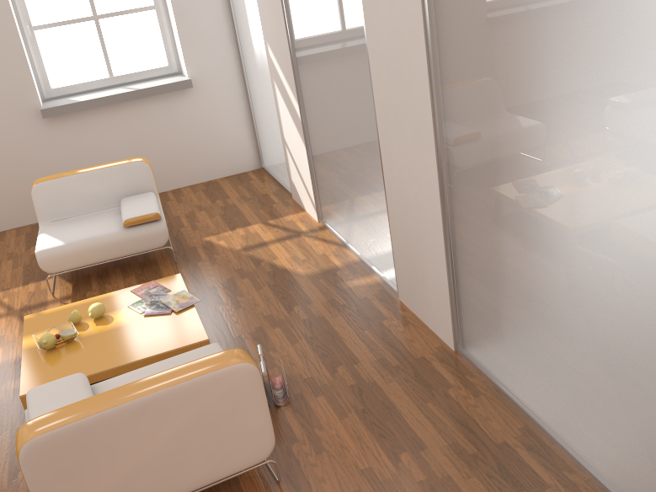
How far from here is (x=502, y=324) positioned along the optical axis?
3.33 meters

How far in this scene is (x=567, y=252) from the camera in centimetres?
268

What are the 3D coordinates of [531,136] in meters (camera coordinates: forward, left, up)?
(2.70, -0.74, 0.40)

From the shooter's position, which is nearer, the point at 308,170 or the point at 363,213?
the point at 363,213

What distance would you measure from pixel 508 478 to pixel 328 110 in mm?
2761

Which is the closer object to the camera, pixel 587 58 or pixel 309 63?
pixel 587 58

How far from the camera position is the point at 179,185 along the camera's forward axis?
23.9 feet

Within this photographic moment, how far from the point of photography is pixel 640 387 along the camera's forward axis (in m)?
2.47

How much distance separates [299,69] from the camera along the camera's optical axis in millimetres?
5324

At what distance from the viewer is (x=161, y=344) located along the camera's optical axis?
163 inches

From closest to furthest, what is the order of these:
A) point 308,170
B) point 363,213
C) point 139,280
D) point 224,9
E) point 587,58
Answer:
1. point 587,58
2. point 363,213
3. point 139,280
4. point 308,170
5. point 224,9

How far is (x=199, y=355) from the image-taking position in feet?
11.7

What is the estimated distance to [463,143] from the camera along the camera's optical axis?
127 inches

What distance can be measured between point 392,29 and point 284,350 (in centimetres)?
181

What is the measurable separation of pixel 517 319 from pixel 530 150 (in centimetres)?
80

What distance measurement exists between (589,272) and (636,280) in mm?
246

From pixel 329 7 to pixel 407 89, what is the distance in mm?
1081

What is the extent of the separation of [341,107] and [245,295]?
4.46 ft

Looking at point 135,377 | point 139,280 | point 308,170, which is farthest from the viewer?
point 308,170

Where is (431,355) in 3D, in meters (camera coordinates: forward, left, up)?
(3.90, -0.54, -0.57)

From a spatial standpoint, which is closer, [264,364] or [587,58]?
[587,58]

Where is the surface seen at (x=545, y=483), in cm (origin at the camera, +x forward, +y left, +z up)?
(293, -86, -94)

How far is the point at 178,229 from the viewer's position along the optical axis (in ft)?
20.4
